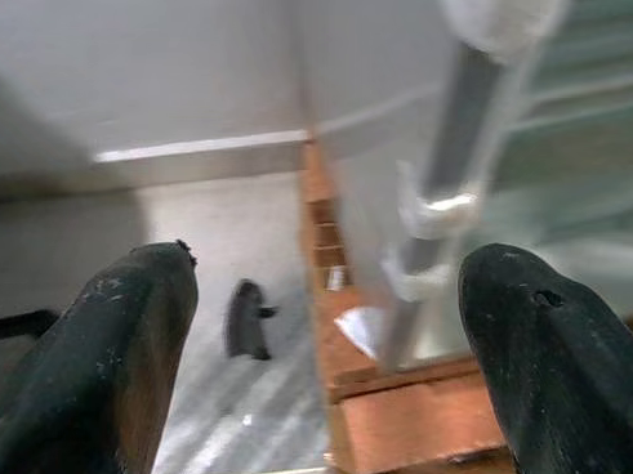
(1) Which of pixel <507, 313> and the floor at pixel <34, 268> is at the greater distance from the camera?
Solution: The floor at pixel <34, 268>
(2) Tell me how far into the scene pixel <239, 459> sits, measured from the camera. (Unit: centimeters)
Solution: Around 69.7 cm
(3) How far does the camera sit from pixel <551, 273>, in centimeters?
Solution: Around 7.9 cm
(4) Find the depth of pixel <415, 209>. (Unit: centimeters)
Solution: Around 23.9 cm
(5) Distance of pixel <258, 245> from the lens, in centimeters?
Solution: Around 83.3 cm
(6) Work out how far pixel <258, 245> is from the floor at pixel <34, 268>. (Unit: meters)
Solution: Around 0.368 m
